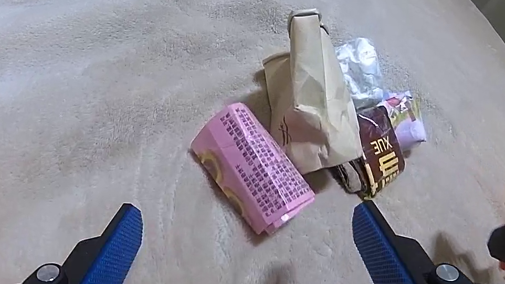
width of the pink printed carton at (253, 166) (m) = 0.036
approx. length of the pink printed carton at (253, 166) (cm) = 6.2
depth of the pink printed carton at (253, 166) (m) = 0.149
